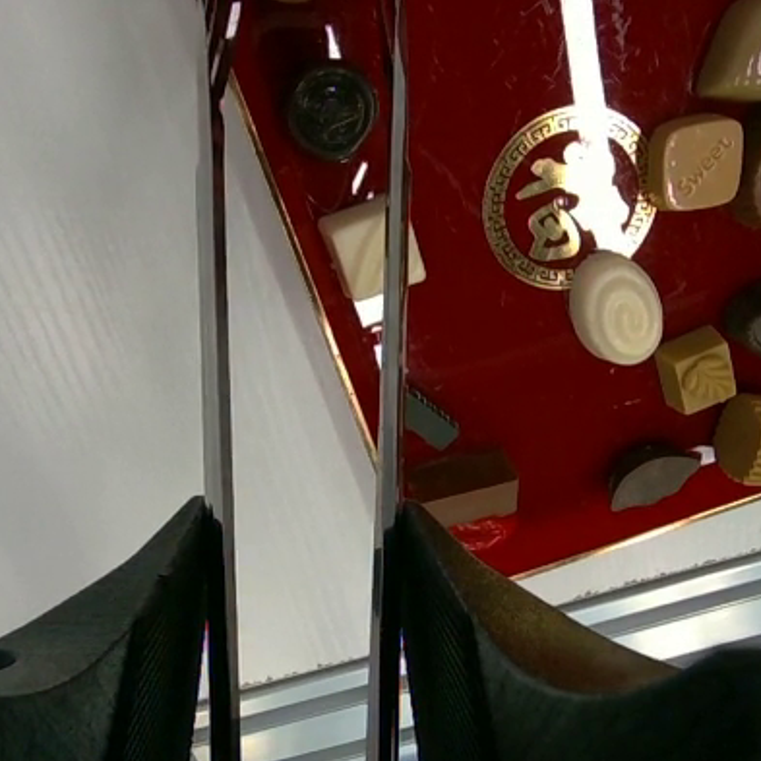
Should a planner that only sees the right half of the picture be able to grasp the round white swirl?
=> yes
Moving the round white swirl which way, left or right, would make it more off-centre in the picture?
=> right
